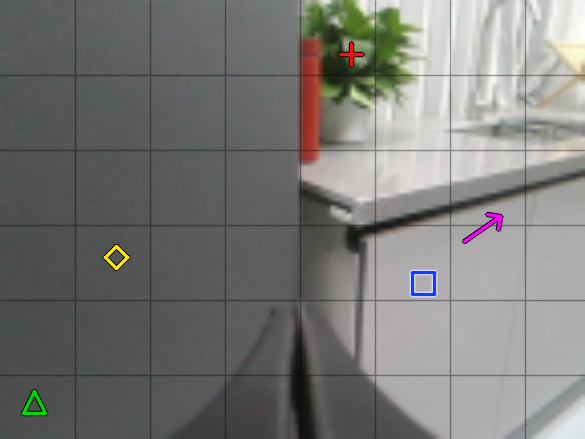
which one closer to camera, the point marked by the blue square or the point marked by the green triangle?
That would be the point marked by the green triangle.
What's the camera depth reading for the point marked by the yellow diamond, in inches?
It's 15.7 inches away.
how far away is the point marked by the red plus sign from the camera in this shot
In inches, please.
That's 38.6 inches.
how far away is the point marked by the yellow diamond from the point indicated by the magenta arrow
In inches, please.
About 29.7 inches.
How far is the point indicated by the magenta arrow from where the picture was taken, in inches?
It's 35.3 inches away.
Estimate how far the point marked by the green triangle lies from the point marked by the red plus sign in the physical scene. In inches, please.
It's about 33.6 inches.
